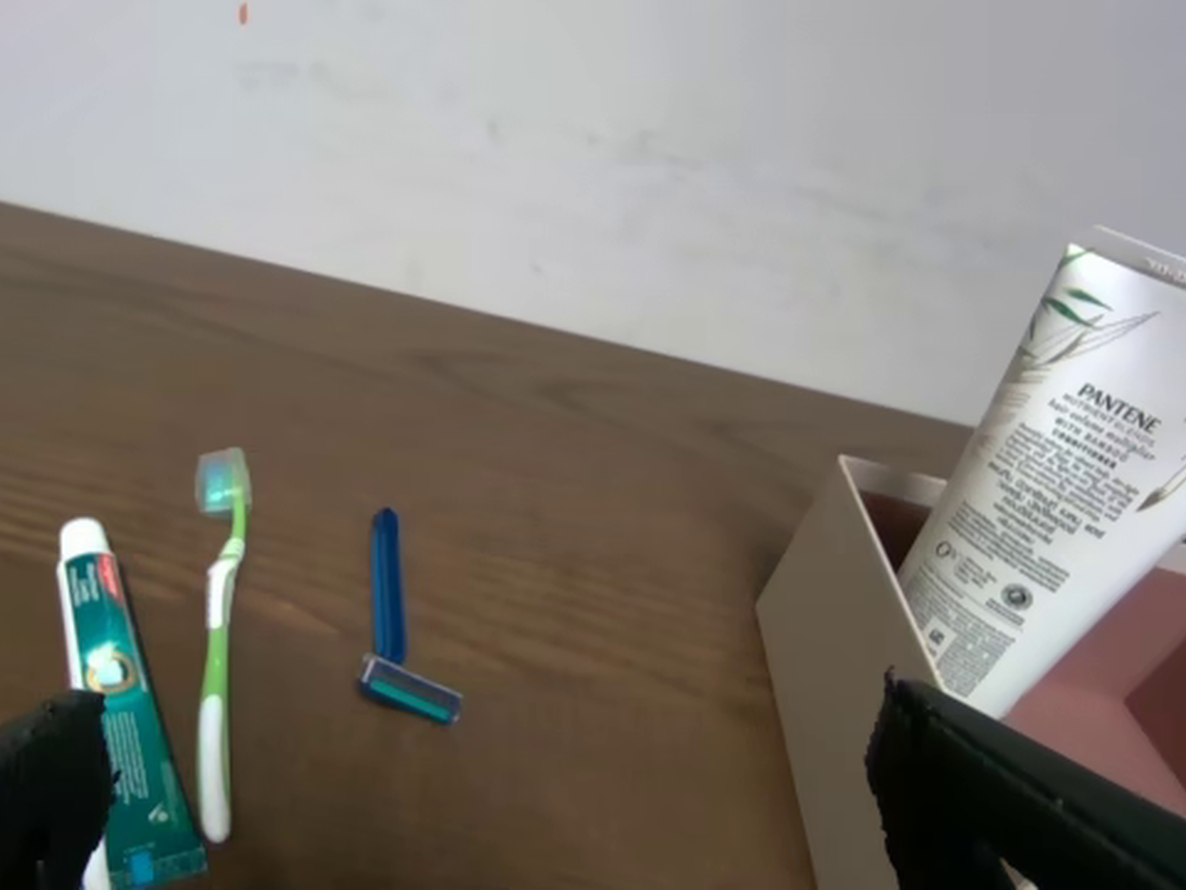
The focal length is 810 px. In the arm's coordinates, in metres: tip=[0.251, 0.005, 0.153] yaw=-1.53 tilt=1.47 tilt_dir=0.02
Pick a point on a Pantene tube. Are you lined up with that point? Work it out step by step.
Pantene tube: pixel (1076, 470)
Going straight down, the gripper lands: below the image
Error right in the image: about 0.184 m
Error up in the image: about 0.133 m
Image right, in the arm's axes = (cos(yaw), sin(yaw)) = (cos(-1.53), sin(-1.53)) = (0.041, -0.999)
Image up, in the arm's axes = (-sin(yaw), cos(yaw)) = (0.999, 0.041)
Move = error right * image right + error up * image up = 0.184 * (0.041, -0.999) + 0.133 * (0.999, 0.041) = (0.140, -0.178) m
New position = tip + move = (0.251, 0.005) + (0.140, -0.178) = (0.391, -0.173) m
Distance to move = sqrt(0.140^2 + (-0.178)^2) = 0.226 m
Lined up (within 0.02 m)? 0.226 >= 0.02, so no
